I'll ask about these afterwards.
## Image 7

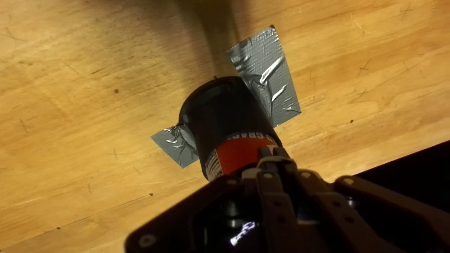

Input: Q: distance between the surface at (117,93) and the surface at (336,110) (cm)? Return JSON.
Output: {"value_cm": 26.3}
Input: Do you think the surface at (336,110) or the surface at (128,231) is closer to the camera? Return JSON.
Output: {"value": "surface at (336,110)"}
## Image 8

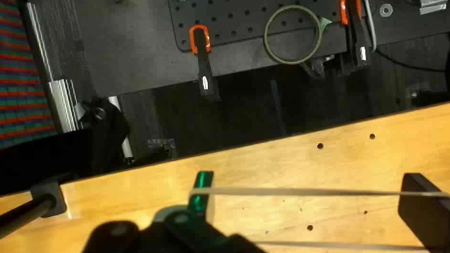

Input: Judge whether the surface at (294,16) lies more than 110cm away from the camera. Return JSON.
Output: {"value": false}
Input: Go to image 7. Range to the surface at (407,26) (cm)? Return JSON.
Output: {"value_cm": 27.1}
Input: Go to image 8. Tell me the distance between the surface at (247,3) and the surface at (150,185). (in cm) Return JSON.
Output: {"value_cm": 32.9}
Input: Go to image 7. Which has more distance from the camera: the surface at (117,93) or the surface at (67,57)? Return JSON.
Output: {"value": "surface at (117,93)"}
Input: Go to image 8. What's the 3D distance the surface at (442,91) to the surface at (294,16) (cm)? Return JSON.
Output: {"value_cm": 100.8}
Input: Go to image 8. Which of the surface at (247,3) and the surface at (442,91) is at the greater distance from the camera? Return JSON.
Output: {"value": "surface at (442,91)"}
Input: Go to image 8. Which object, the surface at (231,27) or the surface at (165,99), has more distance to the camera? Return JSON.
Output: {"value": "surface at (165,99)"}
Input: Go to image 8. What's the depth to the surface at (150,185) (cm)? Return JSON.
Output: {"value_cm": 56.3}
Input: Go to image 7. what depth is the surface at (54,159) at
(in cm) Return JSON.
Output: {"value_cm": 27.5}
